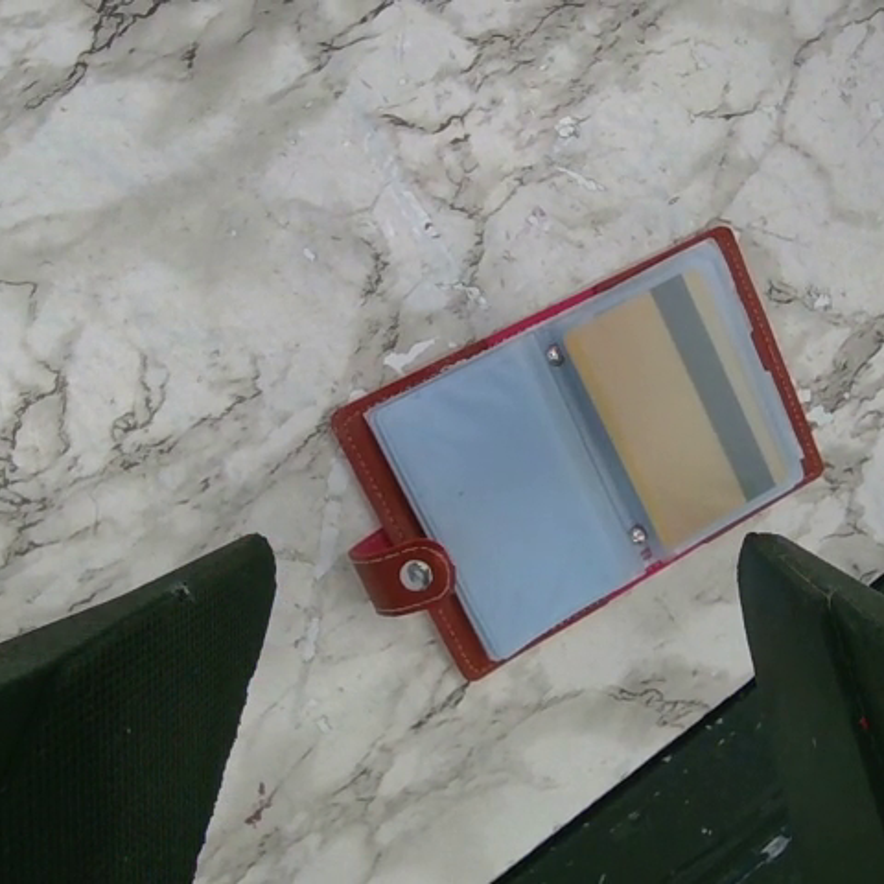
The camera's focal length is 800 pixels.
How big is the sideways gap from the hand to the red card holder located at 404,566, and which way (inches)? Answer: left by 1.4 inches
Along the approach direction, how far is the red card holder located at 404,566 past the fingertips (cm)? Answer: 4.5 centimeters
